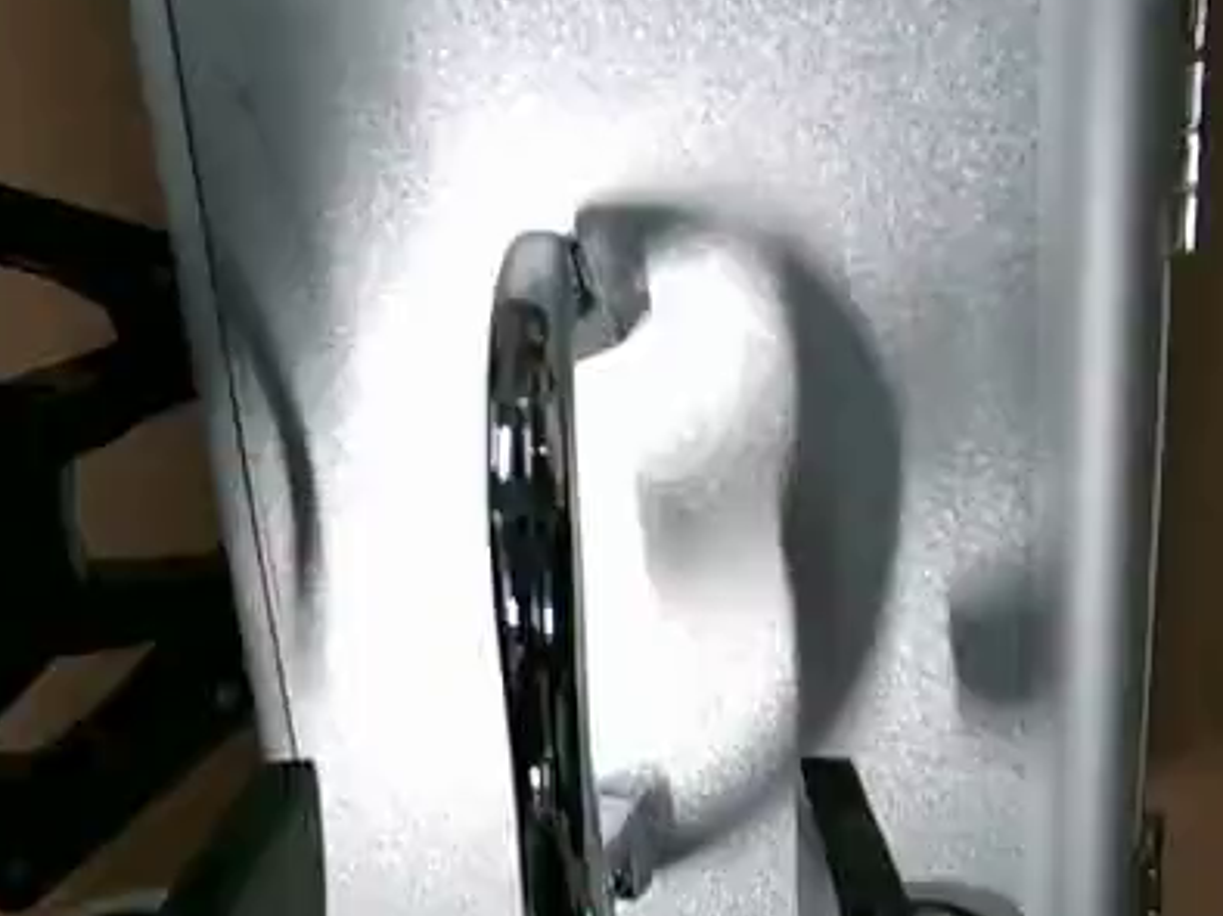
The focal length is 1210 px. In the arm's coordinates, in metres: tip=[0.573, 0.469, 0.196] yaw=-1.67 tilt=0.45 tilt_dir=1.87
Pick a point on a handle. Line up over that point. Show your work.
Handle: at (535, 622)
Going straight down, the gripper lands at: (565, 799)
Error right in the image ≈ -0.001 m
Error up in the image ≈ 0.027 m
Image right, in the arm's axes = (cos(yaw), sin(yaw)) = (cos(-1.67), sin(-1.67)) = (-0.099, -0.995)
Image up, in the arm's axes = (-sin(yaw), cos(yaw)) = (0.995, -0.099)
Move = error right × image right + error up × image up = -0.001 × (-0.099, -0.995) + 0.027 × (0.995, -0.099) = (0.027, -0.002) m
Target = tip + move = (0.573, 0.469) + (0.027, -0.002) = (0.600, 0.467) m
Length of the move = √(0.027² + (-0.002)²) = 0.027 m
Lined up before moving (within 0.02 m)? 0.027 ≥ 0.02, so no
